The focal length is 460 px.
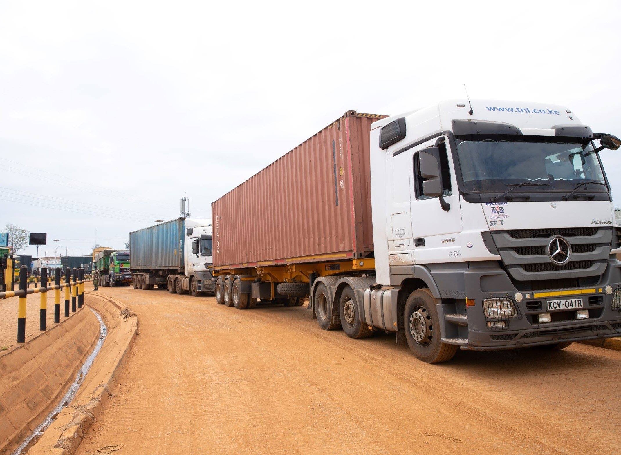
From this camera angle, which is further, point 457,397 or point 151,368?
point 151,368

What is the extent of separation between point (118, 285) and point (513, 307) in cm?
3716

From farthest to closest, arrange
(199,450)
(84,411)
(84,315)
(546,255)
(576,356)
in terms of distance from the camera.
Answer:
1. (84,315)
2. (576,356)
3. (546,255)
4. (84,411)
5. (199,450)

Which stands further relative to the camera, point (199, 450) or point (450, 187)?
point (450, 187)

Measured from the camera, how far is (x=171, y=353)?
7113mm

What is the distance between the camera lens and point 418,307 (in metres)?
6.07

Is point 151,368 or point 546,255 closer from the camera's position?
point 546,255

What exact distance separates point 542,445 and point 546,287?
2.24 metres

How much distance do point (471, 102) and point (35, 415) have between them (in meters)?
6.03

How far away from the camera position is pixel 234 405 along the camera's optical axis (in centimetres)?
446

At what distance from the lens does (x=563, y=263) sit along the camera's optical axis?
16.8 feet

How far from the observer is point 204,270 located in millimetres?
20875

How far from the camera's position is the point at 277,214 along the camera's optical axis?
11.2 metres

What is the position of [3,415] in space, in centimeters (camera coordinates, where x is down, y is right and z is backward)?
(170, -277, -417)

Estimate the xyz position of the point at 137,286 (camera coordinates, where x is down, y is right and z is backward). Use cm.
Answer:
(392, -1144, -3058)

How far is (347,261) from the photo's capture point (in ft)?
27.5

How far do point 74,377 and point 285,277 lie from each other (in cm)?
589

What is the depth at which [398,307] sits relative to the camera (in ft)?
21.3

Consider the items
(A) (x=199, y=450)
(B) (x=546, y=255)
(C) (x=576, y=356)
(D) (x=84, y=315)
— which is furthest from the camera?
(D) (x=84, y=315)

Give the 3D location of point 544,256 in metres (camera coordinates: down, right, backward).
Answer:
(0.32, 2.60, -5.12)

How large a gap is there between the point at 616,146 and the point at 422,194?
238cm

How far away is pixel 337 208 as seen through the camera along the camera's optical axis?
8.28 m

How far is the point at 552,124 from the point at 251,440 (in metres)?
5.07
